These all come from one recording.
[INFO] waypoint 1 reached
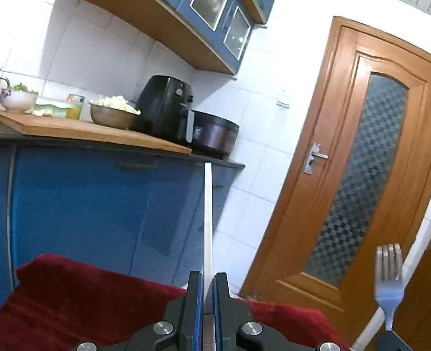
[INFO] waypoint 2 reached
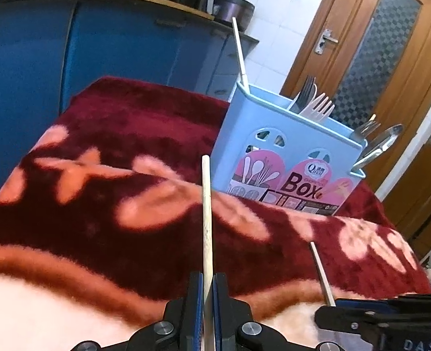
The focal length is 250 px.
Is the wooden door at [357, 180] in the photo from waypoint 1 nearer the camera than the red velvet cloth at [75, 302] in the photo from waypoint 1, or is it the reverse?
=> the red velvet cloth
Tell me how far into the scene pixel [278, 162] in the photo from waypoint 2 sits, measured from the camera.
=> 24.5 cm
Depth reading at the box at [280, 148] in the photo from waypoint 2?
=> 23.8 cm
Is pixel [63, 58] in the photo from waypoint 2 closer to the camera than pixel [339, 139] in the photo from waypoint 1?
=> yes
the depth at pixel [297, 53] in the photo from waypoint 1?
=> 135.7 cm
